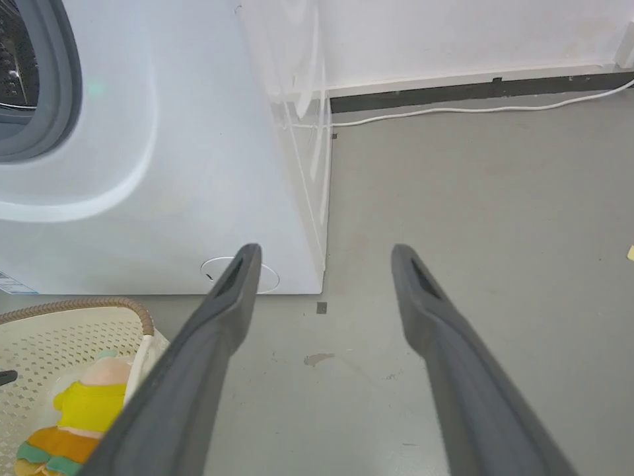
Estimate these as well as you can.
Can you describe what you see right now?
My two grey gripper fingers are above a grey floor, with a white front-loading machine and a basket holding a colourful item to the left and a thin white cord near the wall at the back.

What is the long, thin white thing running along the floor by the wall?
A white cable

How far is the washing machine near (194, 166) from where the picture was taken? Give it in inches.
About 11.9 inches.

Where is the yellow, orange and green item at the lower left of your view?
It is in the cream basket.

